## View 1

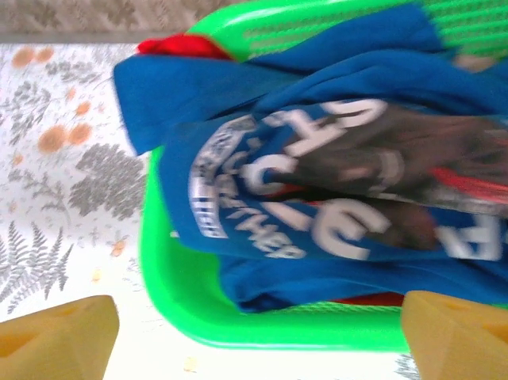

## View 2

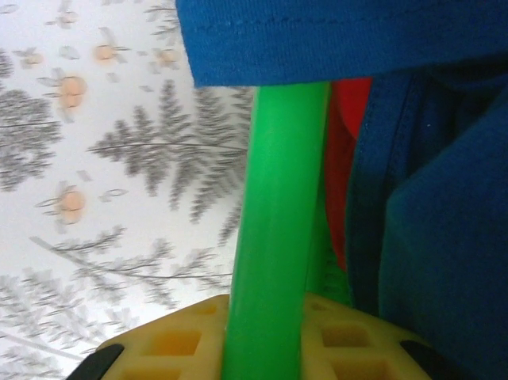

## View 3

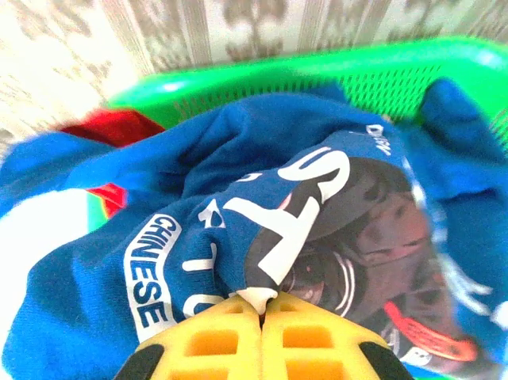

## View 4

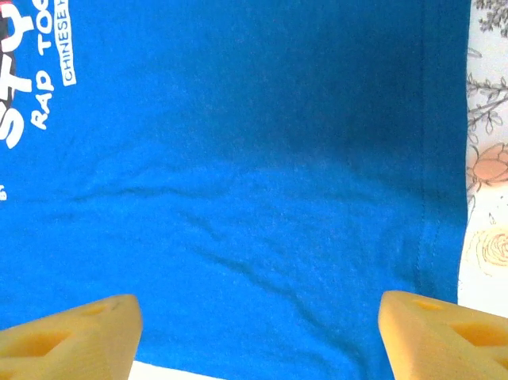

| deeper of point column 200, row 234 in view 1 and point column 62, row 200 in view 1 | point column 62, row 200 in view 1 |
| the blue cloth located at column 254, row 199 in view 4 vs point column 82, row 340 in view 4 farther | blue cloth located at column 254, row 199 in view 4 |
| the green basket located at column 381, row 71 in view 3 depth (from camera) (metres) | 0.272 |
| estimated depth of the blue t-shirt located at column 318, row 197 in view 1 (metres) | 0.160 |
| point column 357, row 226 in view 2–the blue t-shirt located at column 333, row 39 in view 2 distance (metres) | 0.051 |
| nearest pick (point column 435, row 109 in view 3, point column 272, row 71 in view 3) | point column 272, row 71 in view 3 |
